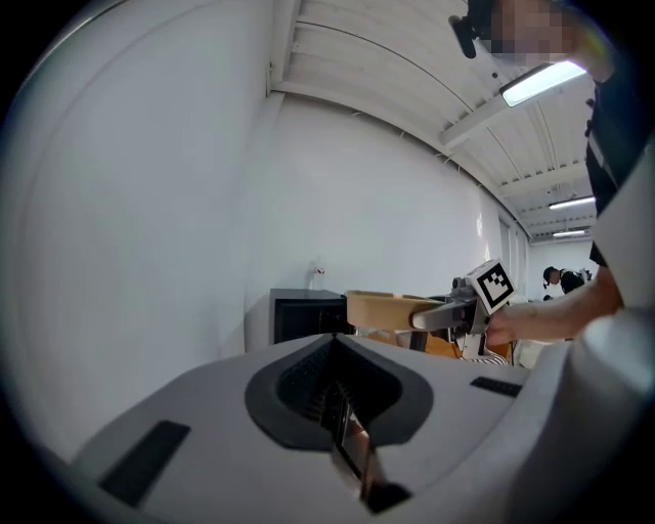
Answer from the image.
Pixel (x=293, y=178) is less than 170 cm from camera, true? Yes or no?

yes

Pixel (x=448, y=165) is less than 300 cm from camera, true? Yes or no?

yes

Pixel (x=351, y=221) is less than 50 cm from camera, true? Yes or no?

no

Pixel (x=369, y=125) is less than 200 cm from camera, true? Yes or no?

yes

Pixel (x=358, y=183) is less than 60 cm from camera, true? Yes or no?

no

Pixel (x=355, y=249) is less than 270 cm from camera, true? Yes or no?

yes

